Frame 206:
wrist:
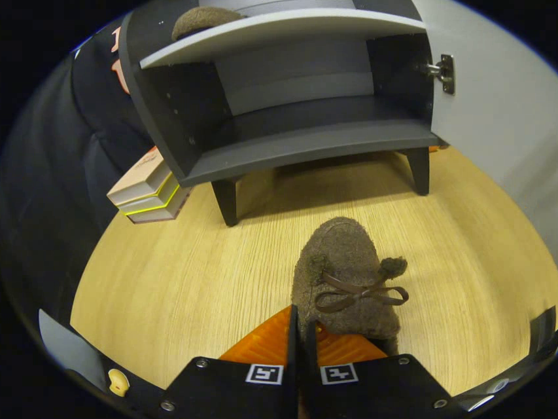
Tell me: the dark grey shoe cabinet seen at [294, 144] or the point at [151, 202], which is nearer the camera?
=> The dark grey shoe cabinet seen at [294, 144]
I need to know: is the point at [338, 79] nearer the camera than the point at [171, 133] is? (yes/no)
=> No
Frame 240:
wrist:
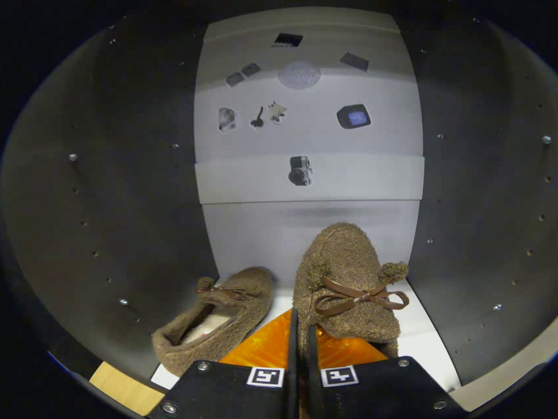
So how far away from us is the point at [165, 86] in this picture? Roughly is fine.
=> Around 22cm
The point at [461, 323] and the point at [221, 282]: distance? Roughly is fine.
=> Around 37cm
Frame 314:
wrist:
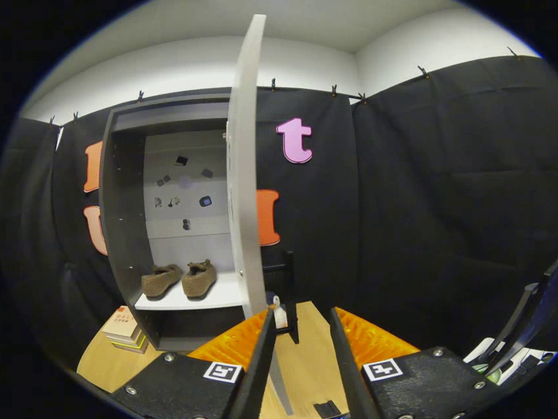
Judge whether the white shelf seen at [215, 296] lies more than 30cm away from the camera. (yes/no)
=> Yes
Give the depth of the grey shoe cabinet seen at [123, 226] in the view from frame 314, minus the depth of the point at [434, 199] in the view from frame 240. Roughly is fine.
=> 31cm
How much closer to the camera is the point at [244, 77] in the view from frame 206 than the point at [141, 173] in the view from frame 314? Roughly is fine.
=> 52cm
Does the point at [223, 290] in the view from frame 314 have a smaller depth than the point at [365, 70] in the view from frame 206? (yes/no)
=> No
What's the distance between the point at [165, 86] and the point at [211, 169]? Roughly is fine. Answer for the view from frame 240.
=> Around 17cm
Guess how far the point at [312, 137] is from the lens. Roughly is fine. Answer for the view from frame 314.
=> Around 109cm
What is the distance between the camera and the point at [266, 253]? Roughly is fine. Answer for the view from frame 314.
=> Around 106cm
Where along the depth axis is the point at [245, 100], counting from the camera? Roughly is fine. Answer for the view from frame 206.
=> Around 17cm
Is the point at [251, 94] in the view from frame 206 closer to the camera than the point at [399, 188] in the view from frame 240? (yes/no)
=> Yes
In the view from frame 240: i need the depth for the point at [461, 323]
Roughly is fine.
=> Around 13cm
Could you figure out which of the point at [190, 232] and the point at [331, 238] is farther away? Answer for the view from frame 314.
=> The point at [331, 238]
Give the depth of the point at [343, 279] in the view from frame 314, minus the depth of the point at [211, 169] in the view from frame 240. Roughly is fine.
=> 81cm
